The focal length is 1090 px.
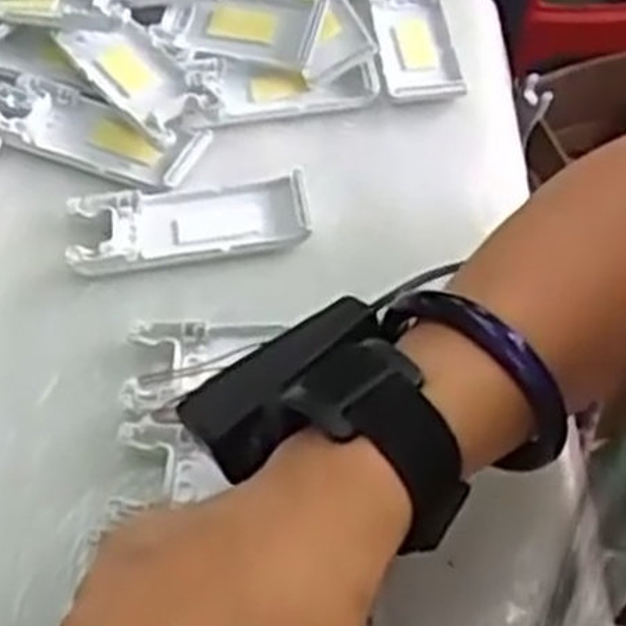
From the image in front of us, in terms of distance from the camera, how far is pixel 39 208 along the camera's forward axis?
0.490 metres

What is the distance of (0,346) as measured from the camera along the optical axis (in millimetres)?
462

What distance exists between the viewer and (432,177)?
0.503 m

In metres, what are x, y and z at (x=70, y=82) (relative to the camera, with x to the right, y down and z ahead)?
(-0.119, -0.113, 0.530)

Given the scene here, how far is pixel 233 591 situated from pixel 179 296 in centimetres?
19.1

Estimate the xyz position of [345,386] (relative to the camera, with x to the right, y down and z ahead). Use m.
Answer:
(0.010, 0.021, 0.322)

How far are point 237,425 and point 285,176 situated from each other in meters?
0.169

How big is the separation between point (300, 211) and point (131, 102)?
10.3cm

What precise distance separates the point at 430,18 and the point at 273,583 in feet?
1.157

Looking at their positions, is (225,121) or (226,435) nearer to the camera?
(226,435)

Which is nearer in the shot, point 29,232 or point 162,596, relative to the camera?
point 162,596

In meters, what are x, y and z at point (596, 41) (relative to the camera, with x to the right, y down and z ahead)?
(0.393, -0.377, 1.454)

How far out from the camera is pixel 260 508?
1.018 ft

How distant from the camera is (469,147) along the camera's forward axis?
514 millimetres

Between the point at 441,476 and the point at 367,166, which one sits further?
the point at 367,166

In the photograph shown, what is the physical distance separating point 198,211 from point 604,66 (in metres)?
0.862

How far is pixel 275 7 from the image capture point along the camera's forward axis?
54.1 centimetres

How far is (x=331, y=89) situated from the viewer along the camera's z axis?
0.526 metres

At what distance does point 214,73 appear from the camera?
0.533 m

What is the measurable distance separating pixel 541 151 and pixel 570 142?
0.447ft

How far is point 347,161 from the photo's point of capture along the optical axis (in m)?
0.499

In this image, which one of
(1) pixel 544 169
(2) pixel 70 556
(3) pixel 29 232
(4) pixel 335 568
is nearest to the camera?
(4) pixel 335 568

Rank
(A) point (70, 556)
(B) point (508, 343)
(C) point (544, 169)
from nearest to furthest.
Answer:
(B) point (508, 343)
(A) point (70, 556)
(C) point (544, 169)
